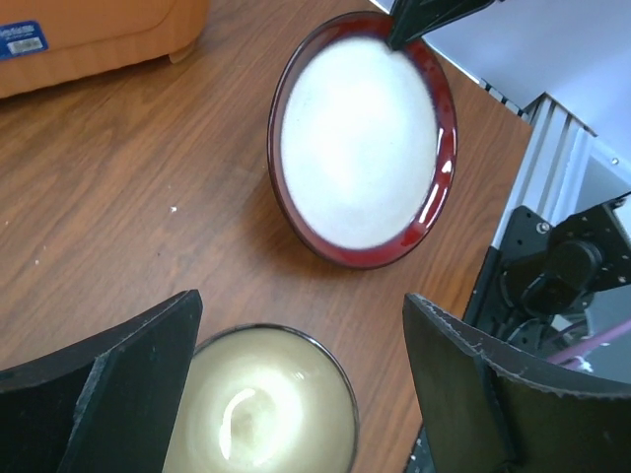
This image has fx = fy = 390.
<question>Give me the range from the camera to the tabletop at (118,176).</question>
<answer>Somewhere near 319 mm.</answer>
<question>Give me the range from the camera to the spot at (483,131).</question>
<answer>Somewhere near 479 mm.</answer>
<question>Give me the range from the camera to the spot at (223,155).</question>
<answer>Somewhere near 356 mm.</answer>
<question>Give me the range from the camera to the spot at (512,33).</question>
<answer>Somewhere near 492 mm.</answer>
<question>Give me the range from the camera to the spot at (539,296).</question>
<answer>Somewhere near 356 mm.</answer>
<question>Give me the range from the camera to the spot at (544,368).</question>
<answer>Somewhere near 80 mm.</answer>
